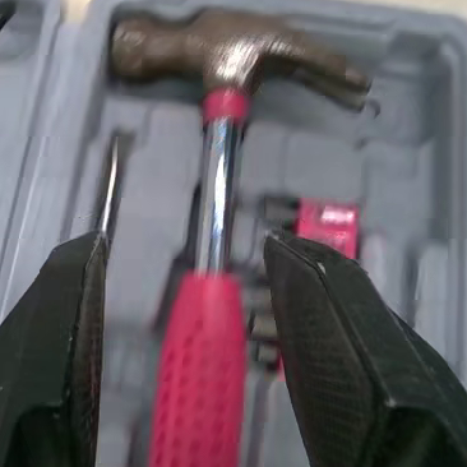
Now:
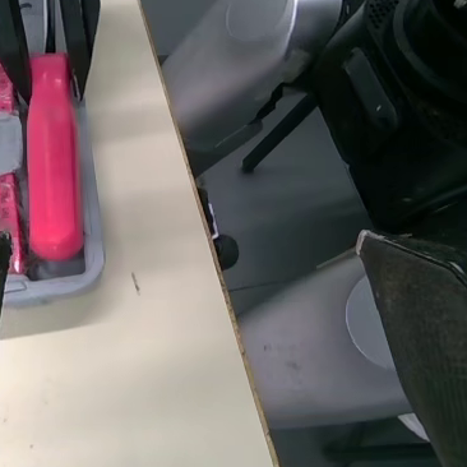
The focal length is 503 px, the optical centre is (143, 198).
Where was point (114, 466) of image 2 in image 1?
out of view
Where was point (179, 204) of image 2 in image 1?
out of view
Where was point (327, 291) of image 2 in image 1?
out of view
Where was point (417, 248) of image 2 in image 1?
on the gripper
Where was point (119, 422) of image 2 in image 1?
out of view
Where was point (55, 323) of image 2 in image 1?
out of view
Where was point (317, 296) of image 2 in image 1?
out of view
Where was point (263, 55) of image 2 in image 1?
out of view
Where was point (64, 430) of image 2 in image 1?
out of view
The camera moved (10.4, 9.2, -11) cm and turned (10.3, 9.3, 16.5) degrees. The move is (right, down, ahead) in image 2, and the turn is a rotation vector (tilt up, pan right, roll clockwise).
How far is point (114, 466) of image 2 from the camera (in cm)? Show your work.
In image 1: out of view, so can't triangulate
Depth by eye: about 18.6 cm
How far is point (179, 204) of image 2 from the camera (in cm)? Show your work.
In image 1: out of view, so can't triangulate
Depth by eye: about 23.0 cm
